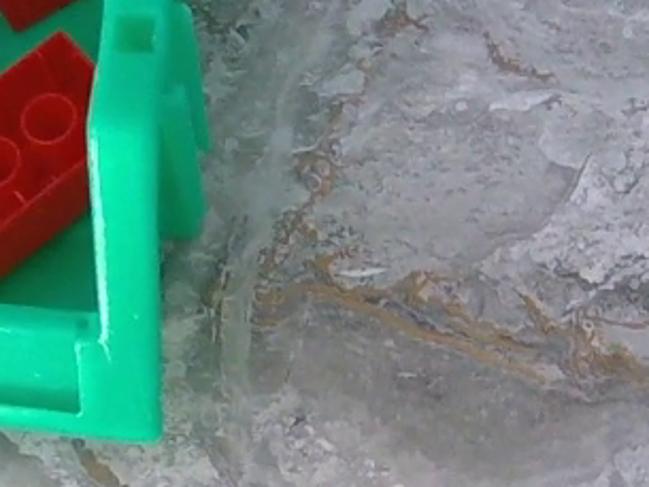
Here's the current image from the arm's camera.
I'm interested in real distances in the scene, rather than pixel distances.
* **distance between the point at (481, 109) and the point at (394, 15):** 3.4 cm.
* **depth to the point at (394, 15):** 22.4 cm.
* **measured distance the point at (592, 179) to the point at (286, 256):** 7.4 cm.
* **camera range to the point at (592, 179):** 20.9 cm.
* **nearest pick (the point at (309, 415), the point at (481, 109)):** The point at (309, 415).
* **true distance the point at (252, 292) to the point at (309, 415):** 3.2 cm.
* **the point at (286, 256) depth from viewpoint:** 20.0 cm.
